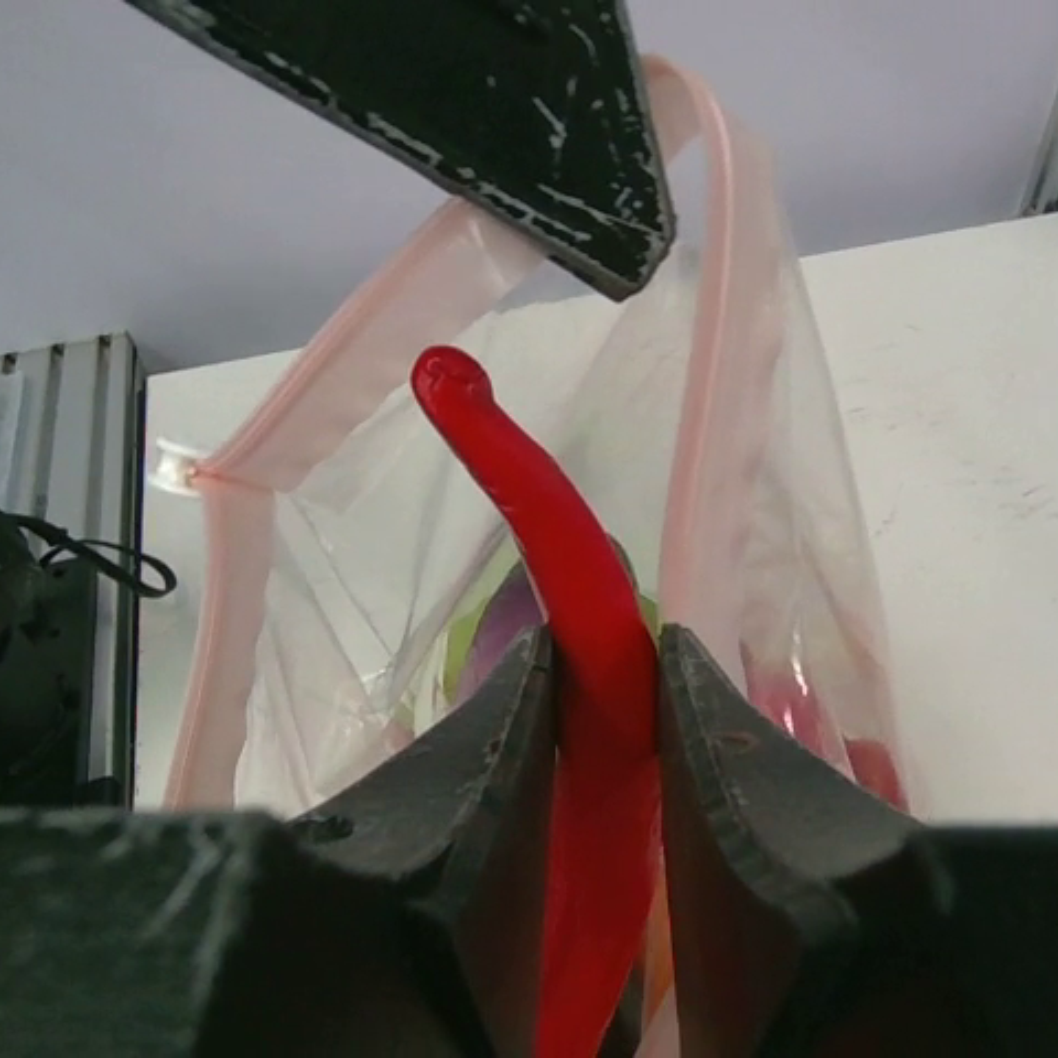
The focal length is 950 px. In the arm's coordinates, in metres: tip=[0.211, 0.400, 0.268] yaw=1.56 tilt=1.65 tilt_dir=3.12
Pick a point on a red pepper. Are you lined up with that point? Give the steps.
Red pepper: at (521, 477)
Spot straight below the gripper: (597, 634)
Gap right in the picture ≈ -0.010 m
Gap up in the picture ≈ 0.008 m
Picture right, in the arm's axes = (cos(yaw), sin(yaw)) = (cos(1.56), sin(1.56)) = (0.011, 1.000)
Picture up, in the arm's axes = (-sin(yaw), cos(yaw)) = (-1.000, 0.011)
Move = gap right × picture right + gap up × picture up = -0.010 × (0.011, 1.000) + 0.008 × (-1.000, 0.011) = (-0.008, -0.010) m
Goal = tip + move = (0.211, 0.400) + (-0.008, -0.010) = (0.203, 0.390) m
Distance to move = √((-0.008)² + (-0.010)²) = 0.013 m
Lined up (within 0.02 m)? 0.013 < 0.02, so yes
